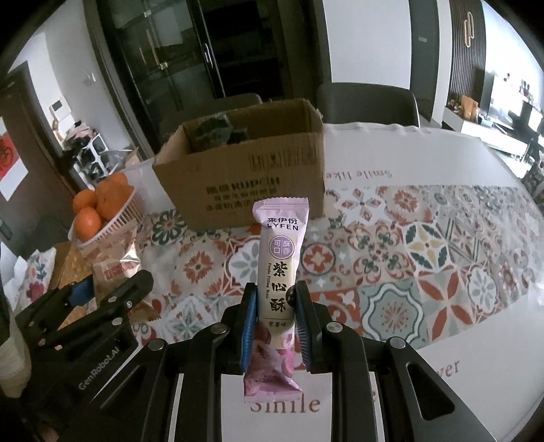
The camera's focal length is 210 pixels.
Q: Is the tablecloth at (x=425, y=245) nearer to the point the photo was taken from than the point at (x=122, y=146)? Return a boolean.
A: true
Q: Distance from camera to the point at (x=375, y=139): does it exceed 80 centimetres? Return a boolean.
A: false
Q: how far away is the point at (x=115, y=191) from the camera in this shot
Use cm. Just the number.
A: 32.8
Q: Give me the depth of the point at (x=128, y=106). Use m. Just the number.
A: 1.127
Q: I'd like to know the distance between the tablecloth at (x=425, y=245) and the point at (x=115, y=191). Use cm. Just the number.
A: 57.8
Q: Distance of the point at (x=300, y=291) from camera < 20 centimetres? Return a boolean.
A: true
